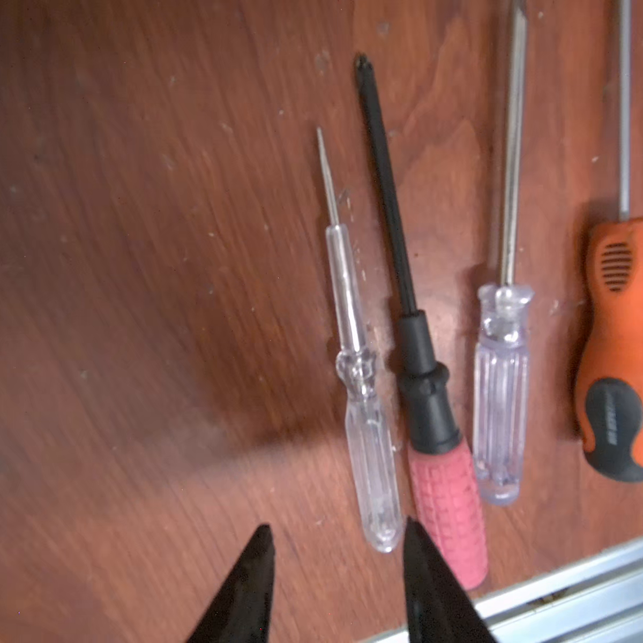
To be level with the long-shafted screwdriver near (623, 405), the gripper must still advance 3.1 centimetres.
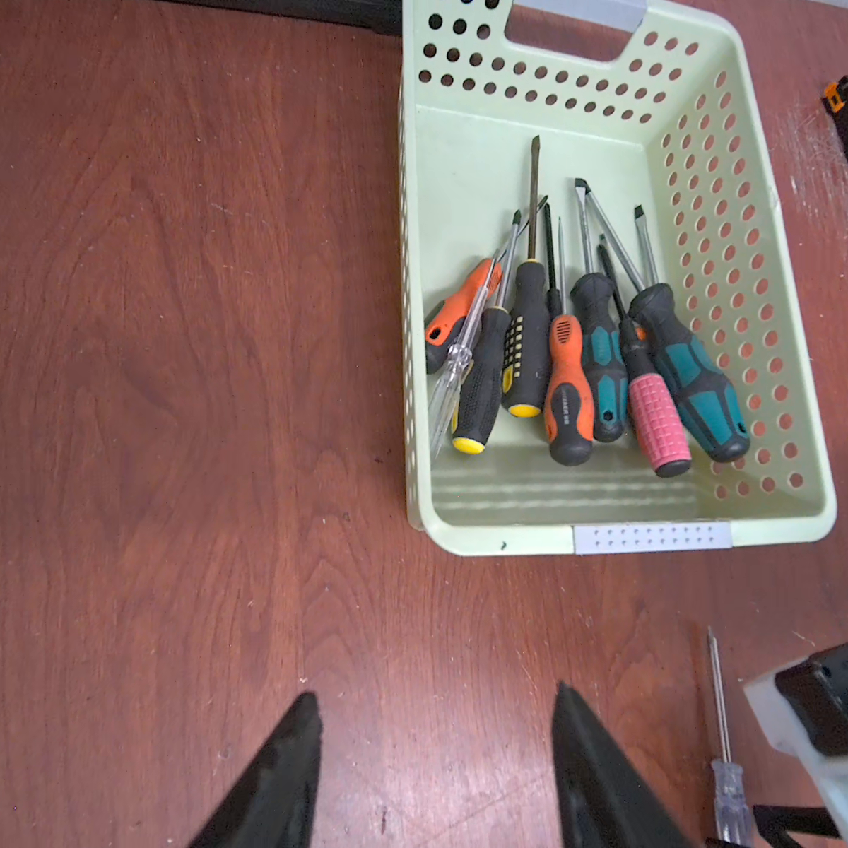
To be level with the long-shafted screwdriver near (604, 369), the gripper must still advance 21.2 centimetres.
